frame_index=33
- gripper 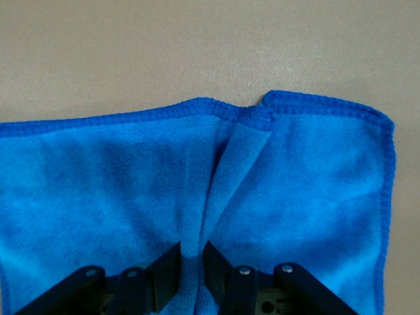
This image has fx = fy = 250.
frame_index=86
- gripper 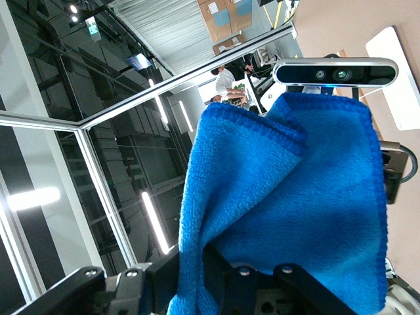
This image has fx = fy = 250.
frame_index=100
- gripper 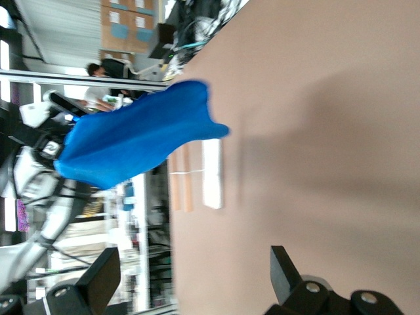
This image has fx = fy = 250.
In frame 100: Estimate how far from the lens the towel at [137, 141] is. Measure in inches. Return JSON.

{"value_in": 12.3}

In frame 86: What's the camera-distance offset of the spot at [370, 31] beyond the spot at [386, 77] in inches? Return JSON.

{"value_in": 15.7}

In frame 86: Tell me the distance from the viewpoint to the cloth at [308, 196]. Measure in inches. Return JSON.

{"value_in": 5.9}

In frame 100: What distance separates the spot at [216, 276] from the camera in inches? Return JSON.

{"value_in": 33.3}

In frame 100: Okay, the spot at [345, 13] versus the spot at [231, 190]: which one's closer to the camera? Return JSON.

{"value": "spot at [345, 13]"}

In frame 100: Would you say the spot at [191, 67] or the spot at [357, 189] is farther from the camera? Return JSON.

{"value": "spot at [191, 67]"}

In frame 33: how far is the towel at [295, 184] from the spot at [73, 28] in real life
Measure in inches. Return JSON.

{"value_in": 6.1}

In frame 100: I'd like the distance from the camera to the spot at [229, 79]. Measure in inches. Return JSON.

{"value_in": 29.0}

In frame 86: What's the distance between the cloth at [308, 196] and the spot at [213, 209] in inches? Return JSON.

{"value_in": 2.2}

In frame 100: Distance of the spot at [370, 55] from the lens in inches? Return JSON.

{"value_in": 14.0}

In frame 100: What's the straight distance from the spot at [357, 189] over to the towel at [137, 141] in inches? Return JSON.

{"value_in": 12.9}

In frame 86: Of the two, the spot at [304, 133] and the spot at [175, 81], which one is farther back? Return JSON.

{"value": "spot at [175, 81]"}

